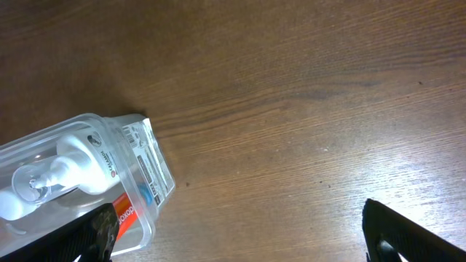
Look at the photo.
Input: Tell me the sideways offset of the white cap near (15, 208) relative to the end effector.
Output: Left by 18.6 cm.
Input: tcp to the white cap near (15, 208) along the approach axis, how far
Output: Approximately 8.2 cm.
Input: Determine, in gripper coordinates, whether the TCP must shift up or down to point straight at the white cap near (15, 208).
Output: Down.
